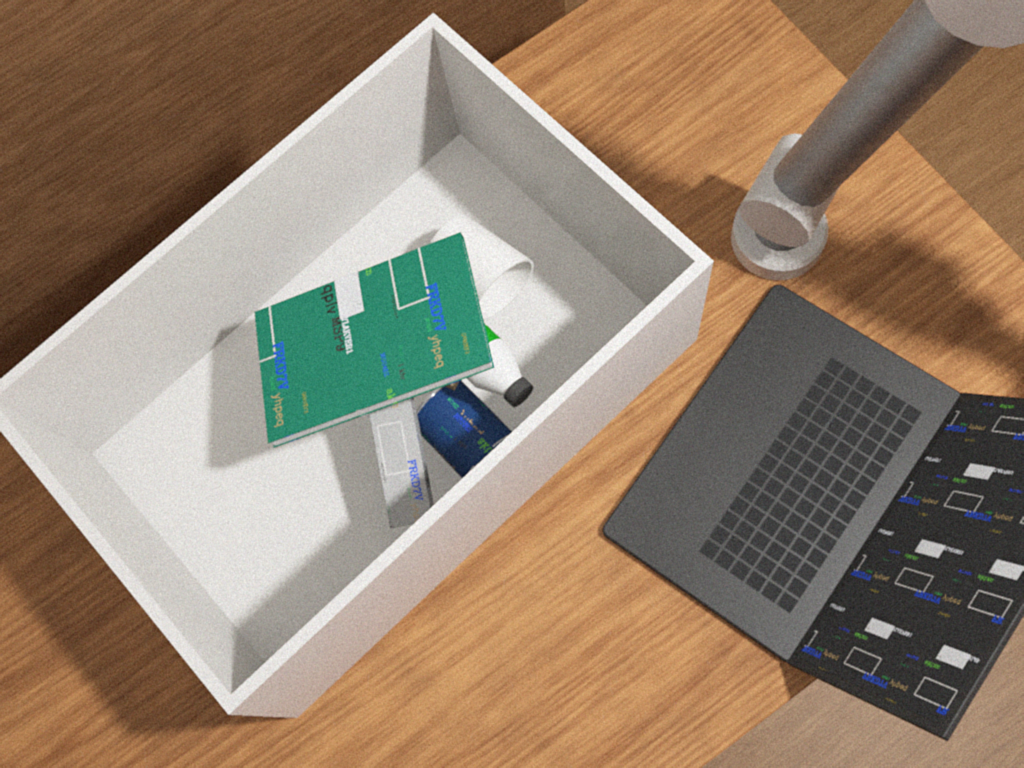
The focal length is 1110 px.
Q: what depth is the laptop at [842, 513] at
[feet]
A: 3.9 ft
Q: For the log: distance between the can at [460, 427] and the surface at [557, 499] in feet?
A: 0.5 ft
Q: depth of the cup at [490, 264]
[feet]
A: 4.0 ft
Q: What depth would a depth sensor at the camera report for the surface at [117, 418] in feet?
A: 4.1 ft
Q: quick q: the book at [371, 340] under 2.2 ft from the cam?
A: no
